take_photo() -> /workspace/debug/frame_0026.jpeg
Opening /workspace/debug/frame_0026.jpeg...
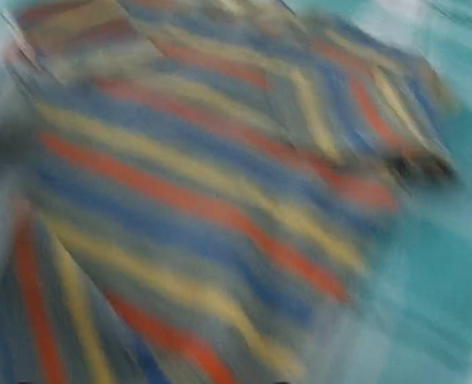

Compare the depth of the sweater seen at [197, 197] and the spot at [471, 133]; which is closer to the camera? sweater seen at [197, 197]
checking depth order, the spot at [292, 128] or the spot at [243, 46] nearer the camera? spot at [292, 128]
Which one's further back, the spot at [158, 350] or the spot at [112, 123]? spot at [112, 123]
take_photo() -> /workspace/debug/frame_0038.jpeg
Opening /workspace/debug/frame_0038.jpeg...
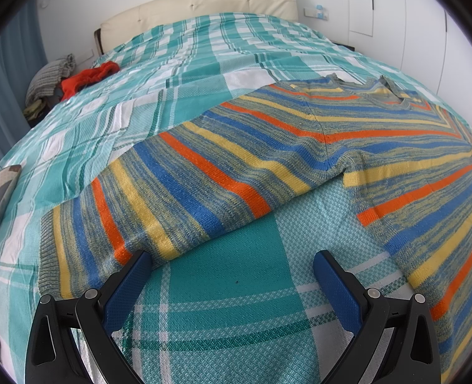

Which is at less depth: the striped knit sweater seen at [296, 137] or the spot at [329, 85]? striped knit sweater seen at [296, 137]
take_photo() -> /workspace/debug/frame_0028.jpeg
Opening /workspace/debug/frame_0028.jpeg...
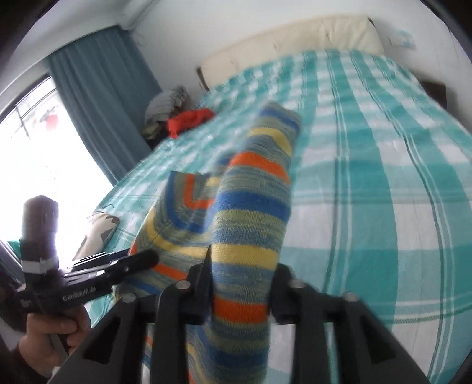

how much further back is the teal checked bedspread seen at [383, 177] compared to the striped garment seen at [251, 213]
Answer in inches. 6
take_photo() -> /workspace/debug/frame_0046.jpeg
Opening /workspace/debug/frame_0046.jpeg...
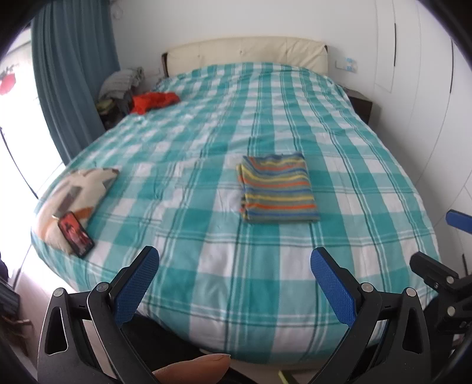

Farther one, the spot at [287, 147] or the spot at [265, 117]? spot at [265, 117]
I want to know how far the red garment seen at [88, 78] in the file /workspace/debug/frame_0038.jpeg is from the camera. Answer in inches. 27
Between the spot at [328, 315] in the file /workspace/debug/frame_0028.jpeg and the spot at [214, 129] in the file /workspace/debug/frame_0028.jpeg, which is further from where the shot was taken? spot at [214, 129] in the file /workspace/debug/frame_0028.jpeg
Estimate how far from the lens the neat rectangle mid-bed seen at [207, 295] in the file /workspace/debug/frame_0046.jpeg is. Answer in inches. 13
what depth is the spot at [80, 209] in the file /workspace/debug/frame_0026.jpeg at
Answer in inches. 10
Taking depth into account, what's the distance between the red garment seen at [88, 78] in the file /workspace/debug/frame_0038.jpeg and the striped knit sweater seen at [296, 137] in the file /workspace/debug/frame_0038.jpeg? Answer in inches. 47
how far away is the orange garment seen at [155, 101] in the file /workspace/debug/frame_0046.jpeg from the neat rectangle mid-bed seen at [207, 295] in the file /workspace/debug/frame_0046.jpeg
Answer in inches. 57
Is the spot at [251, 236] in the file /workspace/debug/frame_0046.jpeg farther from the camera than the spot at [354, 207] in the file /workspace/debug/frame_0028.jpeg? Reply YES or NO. YES
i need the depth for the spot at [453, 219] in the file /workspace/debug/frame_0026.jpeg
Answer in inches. 11
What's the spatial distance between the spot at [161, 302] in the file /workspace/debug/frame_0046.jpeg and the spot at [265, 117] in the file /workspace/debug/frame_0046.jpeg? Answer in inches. 35
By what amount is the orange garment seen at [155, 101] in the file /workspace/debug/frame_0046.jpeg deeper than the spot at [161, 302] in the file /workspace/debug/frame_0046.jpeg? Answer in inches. 36
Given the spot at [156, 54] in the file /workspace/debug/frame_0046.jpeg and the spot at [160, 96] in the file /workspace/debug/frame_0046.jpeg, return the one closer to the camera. spot at [160, 96] in the file /workspace/debug/frame_0046.jpeg
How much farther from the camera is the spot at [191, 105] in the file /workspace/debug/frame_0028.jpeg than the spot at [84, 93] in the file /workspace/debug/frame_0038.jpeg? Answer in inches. 57
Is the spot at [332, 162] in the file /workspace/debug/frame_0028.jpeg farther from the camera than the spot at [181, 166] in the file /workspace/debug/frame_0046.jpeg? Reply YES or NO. NO
